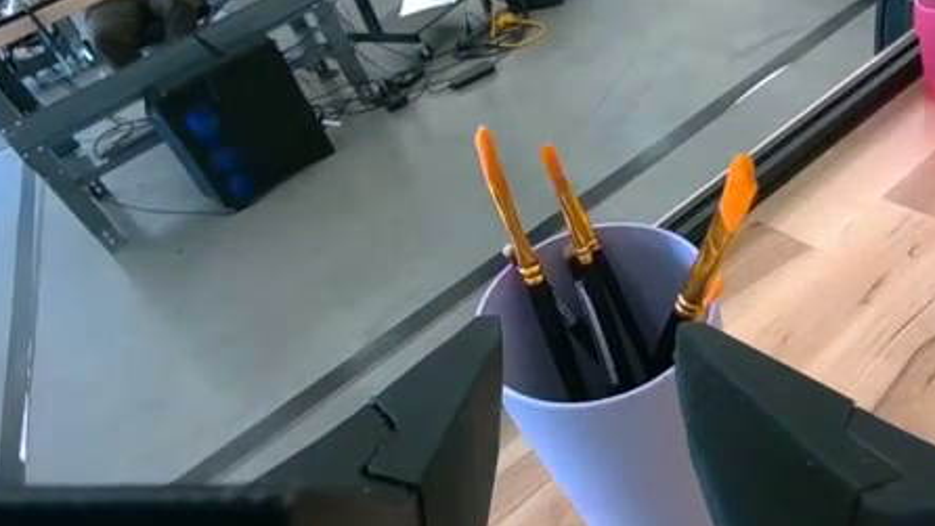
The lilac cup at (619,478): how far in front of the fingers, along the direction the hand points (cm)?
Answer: Along the gripper's pointing direction, the lilac cup at (619,478) lies ahead of the fingertips by 7.2 centimetres.
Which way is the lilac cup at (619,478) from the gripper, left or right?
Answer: With the gripper as reference, the lilac cup at (619,478) sits to the right.
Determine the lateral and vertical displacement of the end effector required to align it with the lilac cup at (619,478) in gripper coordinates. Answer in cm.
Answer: To center the lilac cup at (619,478) on the tool axis, the gripper moves 1.8 centimetres to the right and 8.7 centimetres down.
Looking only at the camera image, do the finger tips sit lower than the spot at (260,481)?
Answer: No.
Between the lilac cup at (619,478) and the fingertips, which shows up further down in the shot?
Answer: The lilac cup at (619,478) is further down in the shot.
